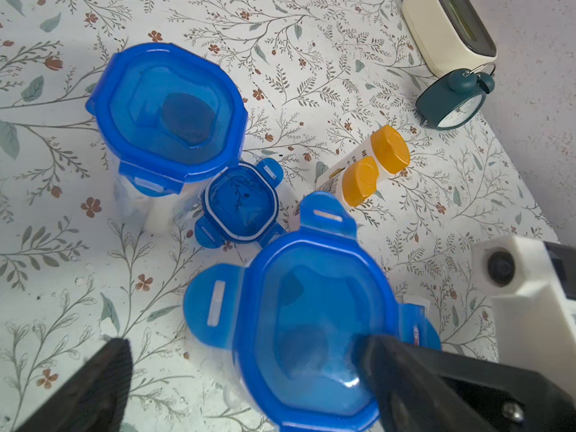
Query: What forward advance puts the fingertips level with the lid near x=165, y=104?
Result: It's 11.7 cm.
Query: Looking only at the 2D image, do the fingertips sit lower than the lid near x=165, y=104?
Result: Yep.
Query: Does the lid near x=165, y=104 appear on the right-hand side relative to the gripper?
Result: Nope
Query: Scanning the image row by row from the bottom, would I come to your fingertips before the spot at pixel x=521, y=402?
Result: Nope.
